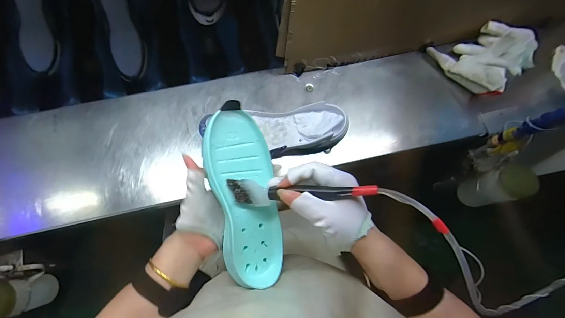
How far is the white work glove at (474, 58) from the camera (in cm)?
52.8
